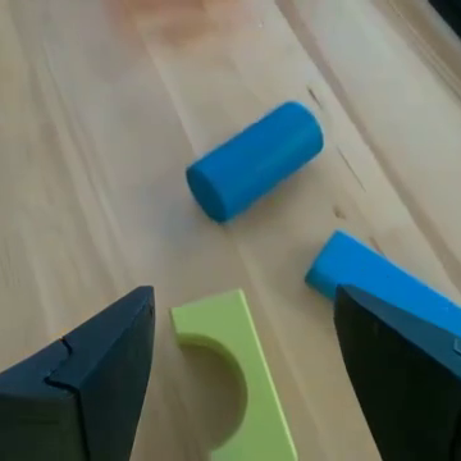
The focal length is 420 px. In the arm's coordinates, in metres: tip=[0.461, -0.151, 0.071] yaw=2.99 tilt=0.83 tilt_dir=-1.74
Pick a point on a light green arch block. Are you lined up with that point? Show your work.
Light green arch block: at (259, 382)
Going straight down, the gripper lands at: (237, 339)
Offset right in the image ~ 0.007 m
Offset up in the image ~ -0.015 m
Image right, in the arm's axes = (cos(yaw), sin(yaw)) = (cos(2.99), sin(2.99)) = (-0.989, 0.151)
Image up, in the arm's axes = (-sin(yaw), cos(yaw)) = (-0.151, -0.989)
Move = offset right * image right + offset up * image up = 0.007 * (-0.989, 0.151) + (-0.015) * (-0.151, -0.989) = (-0.005, 0.016) m
Target = tip + move = (0.461, -0.151) + (-0.005, 0.016) = (0.456, -0.135) m
Distance to move = sqrt((-0.005)**2 + 0.016**2) = 0.017 m
Lined up (within 0.02 m)? 0.017 < 0.02, so yes
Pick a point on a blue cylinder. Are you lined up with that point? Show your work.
Blue cylinder: at (256, 159)
Going straight down, the gripper lands at: (237, 339)
Offset right in the image ~ 0.010 m
Offset up in the image ~ 0.078 m
Image right, in the arm's axes = (cos(yaw), sin(yaw)) = (cos(2.99), sin(2.99)) = (-0.989, 0.151)
Image up, in the arm's axes = (-sin(yaw), cos(yaw)) = (-0.151, -0.989)
Move = offset right * image right + offset up * image up = 0.010 * (-0.989, 0.151) + 0.078 * (-0.151, -0.989) = (-0.022, -0.076) m
Target = tip + move = (0.461, -0.151) + (-0.022, -0.076) = (0.439, -0.227) m
Distance to move = sqrt((-0.022)**2 + (-0.076)**2) = 0.079 m
Lined up (within 0.02 m)? 0.079 >= 0.02, so no
